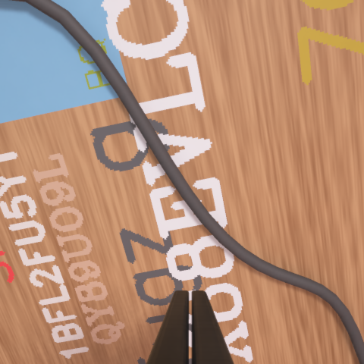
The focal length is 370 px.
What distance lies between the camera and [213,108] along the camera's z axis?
0.129 metres

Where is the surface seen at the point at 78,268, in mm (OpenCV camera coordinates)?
(-42, 36, 150)

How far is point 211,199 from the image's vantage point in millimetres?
141

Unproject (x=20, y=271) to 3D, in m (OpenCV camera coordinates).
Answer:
(-0.066, 0.037, 0.151)

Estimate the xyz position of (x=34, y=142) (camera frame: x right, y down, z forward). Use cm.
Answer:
(-5.4, -1.4, 13.3)

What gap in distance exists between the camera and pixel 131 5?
4.67 inches

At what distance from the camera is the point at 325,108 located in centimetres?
12.9

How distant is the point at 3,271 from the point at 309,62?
14.2 cm

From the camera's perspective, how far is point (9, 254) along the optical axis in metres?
0.148

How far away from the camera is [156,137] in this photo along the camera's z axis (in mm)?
129

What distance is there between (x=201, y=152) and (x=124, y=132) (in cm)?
2.9

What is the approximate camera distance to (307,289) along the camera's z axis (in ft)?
0.486

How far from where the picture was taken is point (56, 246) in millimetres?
147

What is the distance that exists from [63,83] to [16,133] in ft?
0.085

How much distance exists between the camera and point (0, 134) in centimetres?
13.2
